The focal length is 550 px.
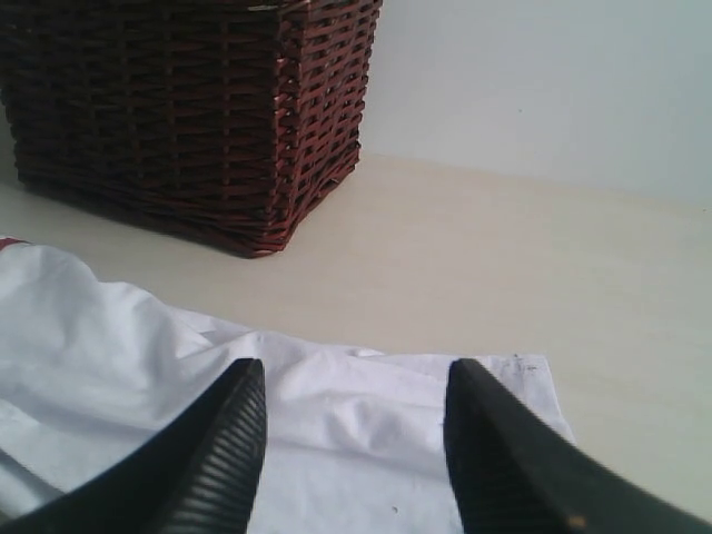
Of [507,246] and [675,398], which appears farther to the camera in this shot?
[507,246]

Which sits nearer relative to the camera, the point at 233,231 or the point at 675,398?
the point at 675,398

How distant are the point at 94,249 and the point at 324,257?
187mm

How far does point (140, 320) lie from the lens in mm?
350

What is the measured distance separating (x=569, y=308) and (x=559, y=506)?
0.414 meters

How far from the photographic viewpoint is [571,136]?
0.620 metres

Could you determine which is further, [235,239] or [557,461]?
[235,239]

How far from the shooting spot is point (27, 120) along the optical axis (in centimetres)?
46.8

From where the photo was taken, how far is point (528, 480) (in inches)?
2.88

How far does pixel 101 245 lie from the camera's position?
45.4 centimetres

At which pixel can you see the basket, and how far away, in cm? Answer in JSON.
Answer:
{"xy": [189, 110], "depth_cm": 40.7}

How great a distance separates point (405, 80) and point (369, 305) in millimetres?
305

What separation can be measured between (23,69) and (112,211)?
0.131 meters

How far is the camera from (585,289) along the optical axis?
477 mm

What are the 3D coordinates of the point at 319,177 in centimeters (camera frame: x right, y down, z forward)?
(-3.3, -6.5, 52.1)

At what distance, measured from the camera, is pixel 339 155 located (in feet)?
1.860

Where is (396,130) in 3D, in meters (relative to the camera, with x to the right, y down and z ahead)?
(0.050, -0.137, 0.653)

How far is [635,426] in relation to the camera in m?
0.352
